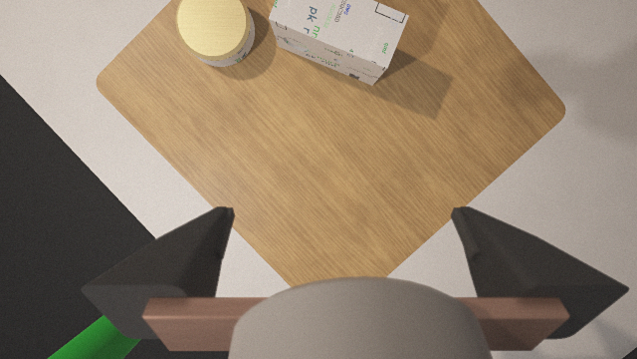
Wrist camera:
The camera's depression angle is 85°.
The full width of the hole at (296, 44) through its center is 1.3 inches.
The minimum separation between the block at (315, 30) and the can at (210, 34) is 1.2 inches.
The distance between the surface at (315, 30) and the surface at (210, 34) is 5.0 inches.
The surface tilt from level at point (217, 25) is 0°.
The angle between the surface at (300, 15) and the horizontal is 0°.
